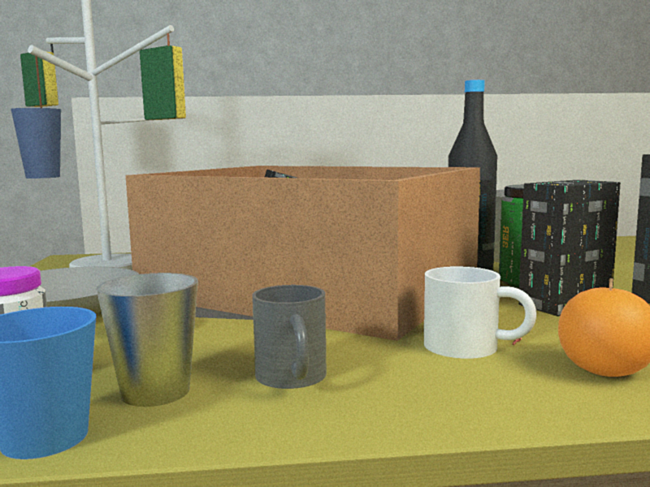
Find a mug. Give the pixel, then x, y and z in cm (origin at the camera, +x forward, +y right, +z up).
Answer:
(468, 312), at (56.3, 13.9, -6.6)

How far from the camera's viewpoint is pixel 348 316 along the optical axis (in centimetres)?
64.8

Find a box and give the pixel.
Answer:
[567,240]

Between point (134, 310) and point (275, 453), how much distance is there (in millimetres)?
155

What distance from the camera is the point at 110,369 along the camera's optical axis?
557mm

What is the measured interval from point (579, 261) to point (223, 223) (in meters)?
0.436

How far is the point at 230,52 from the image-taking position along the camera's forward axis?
3.088 metres

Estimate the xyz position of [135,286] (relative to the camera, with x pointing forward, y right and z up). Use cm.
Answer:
(51.9, -16.9, -3.9)

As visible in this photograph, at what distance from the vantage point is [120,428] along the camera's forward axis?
0.442 metres

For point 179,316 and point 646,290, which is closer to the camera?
point 179,316

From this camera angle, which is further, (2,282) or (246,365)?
(246,365)

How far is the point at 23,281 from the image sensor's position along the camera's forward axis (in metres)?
0.496

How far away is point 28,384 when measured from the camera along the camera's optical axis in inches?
15.10

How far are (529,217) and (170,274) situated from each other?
1.456 ft

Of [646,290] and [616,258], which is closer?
[646,290]

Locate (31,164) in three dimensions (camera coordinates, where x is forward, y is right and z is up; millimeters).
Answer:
(909, -459, 124)

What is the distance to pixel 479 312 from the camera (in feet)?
1.852

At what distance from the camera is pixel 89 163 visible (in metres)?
1.365

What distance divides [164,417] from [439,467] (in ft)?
0.701
